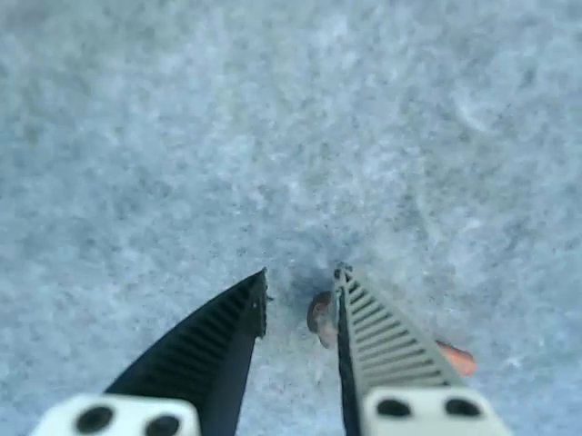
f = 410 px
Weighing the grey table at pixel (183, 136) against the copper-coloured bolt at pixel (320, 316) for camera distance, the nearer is the grey table.
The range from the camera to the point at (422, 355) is 8.9 centimetres.
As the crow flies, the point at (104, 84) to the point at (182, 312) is 8.1 centimetres.
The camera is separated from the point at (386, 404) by 7.5 centimetres.
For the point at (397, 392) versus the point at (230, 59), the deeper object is the point at (230, 59).
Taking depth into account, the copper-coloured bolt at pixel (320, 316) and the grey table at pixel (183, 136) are 7.5 centimetres apart.
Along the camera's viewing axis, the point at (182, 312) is 14.7 centimetres out.
